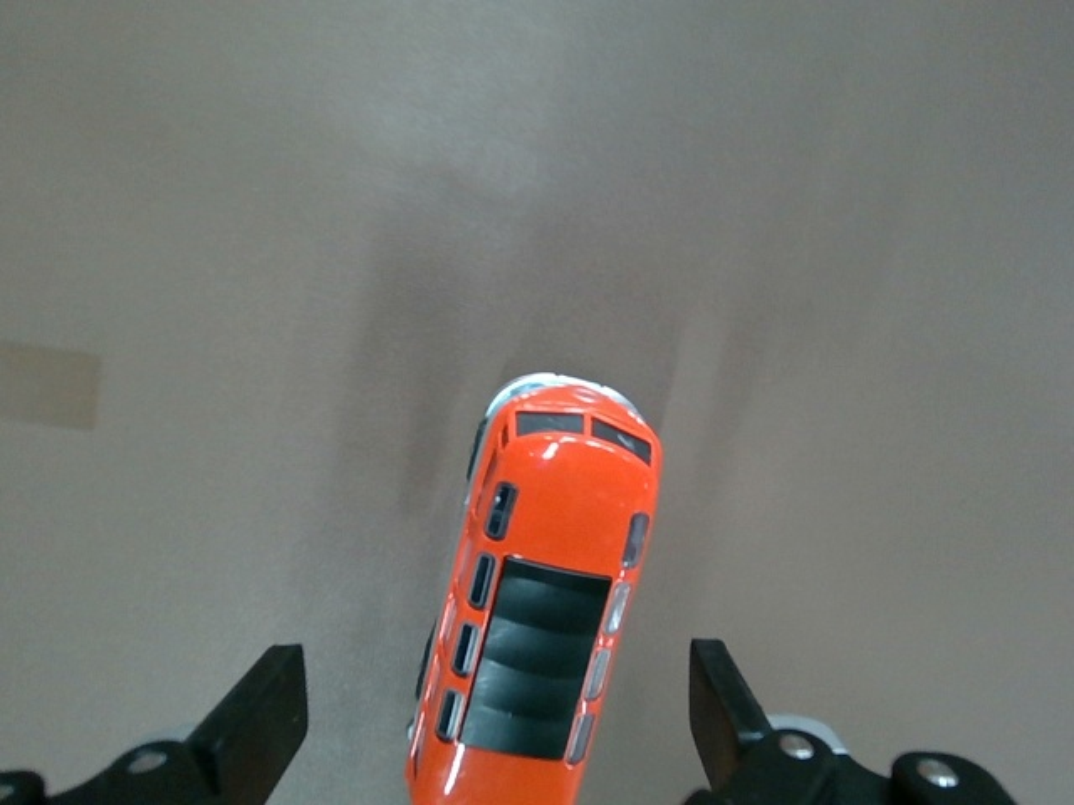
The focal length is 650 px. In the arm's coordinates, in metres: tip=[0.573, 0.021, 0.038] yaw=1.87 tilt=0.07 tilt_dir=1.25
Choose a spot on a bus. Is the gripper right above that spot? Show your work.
Bus: pixel (546, 604)
Where the gripper would land: (501, 655)
Error right in the image ≈ 0.011 m
Error up in the image ≈ 0.015 m
Image right, in the arm's axes = (cos(yaw), sin(yaw)) = (cos(1.87), sin(1.87)) = (-0.295, 0.956)
Image up, in the arm's axes = (-sin(yaw), cos(yaw)) = (-0.956, -0.295)
Move = error right × image right + error up × image up = 0.011 × (-0.295, 0.956) + 0.015 × (-0.956, -0.295) = (-0.018, 0.006) m
New position = tip + move = (0.573, 0.021) + (-0.018, 0.006) = (0.555, 0.027) m
Distance to move = √((-0.018)² + 0.006²) = 0.019 m
Lined up (within 0.02 m)? 0.019 < 0.02, so yes
